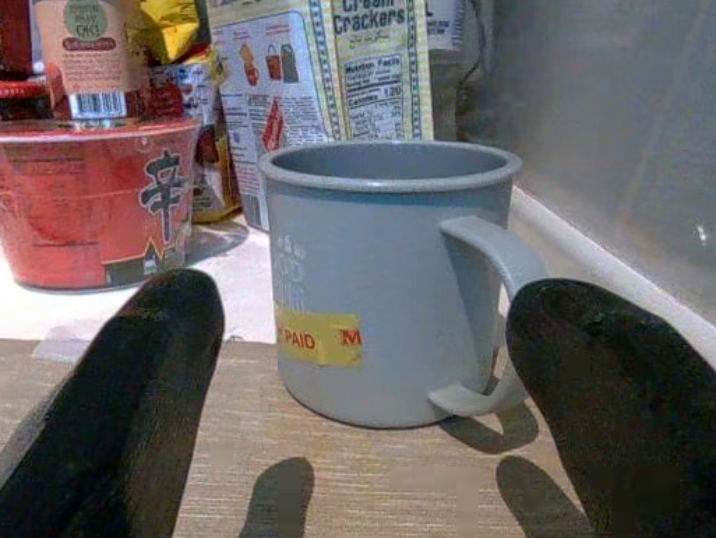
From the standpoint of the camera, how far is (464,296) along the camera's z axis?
163 millimetres

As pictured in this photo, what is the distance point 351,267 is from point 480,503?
7.0cm

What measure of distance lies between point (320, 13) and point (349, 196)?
0.557 feet

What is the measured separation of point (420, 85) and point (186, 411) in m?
0.278

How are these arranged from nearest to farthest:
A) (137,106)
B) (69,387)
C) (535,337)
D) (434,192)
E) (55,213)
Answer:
1. (69,387)
2. (535,337)
3. (434,192)
4. (55,213)
5. (137,106)

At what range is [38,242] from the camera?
27.6cm

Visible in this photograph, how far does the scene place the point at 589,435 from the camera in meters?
0.082

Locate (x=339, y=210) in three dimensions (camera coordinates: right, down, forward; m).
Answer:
(-0.005, -0.016, 0.152)

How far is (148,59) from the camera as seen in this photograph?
379 millimetres

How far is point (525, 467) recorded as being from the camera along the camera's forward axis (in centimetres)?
16.1

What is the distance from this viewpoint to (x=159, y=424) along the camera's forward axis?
68mm

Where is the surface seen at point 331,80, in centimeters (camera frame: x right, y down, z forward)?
(-1.4, -9.7, 29.2)

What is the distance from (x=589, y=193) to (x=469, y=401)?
0.473 feet

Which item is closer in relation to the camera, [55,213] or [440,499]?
[440,499]

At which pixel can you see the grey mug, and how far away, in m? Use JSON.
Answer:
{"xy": [387, 280], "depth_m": 0.156}

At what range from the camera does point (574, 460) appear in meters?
0.088

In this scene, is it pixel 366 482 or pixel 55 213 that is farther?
pixel 55 213

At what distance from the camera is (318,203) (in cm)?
15.5
